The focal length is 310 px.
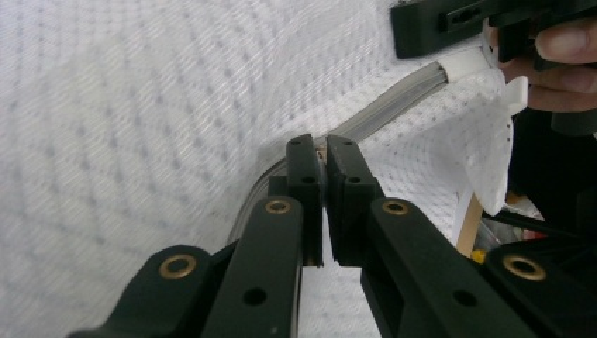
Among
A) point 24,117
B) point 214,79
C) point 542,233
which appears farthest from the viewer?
point 542,233

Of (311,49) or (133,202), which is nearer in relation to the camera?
(133,202)

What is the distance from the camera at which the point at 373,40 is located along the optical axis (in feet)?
0.495

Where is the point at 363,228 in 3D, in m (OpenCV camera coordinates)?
(0.018, 0.016, 0.085)

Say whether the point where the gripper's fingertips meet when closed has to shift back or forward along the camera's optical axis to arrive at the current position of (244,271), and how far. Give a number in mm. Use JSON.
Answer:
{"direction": "back", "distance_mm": 51}

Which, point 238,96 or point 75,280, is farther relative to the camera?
point 238,96

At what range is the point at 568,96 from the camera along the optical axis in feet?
0.648

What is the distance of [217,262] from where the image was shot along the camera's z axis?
6.7 centimetres

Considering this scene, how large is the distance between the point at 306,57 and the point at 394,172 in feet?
0.240

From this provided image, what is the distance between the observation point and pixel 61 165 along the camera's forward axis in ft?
0.318

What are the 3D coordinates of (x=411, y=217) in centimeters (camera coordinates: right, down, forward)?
(2.7, 1.1, 7.2)

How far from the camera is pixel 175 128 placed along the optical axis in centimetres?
12.0

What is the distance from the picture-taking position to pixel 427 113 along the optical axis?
156 mm

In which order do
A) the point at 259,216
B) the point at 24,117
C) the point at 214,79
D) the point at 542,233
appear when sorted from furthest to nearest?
the point at 542,233, the point at 214,79, the point at 24,117, the point at 259,216

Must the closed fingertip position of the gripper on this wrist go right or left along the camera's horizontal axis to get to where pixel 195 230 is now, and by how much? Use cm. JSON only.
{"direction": "left", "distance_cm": 4.2}

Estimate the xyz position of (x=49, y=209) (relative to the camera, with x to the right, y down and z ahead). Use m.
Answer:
(-0.075, 0.012, 0.091)

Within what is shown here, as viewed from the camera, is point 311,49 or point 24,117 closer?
point 24,117

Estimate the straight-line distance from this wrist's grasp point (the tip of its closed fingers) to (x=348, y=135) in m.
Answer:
0.032

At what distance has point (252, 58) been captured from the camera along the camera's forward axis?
0.460 feet

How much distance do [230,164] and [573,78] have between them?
8.47 inches

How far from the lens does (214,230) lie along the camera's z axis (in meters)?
0.105

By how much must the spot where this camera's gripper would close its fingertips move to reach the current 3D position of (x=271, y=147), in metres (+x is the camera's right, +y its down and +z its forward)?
(-0.016, -0.004, 0.017)

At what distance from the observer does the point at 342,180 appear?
85mm

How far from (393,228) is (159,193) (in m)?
0.082

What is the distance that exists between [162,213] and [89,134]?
0.037 meters

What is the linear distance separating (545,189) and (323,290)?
5.064 ft
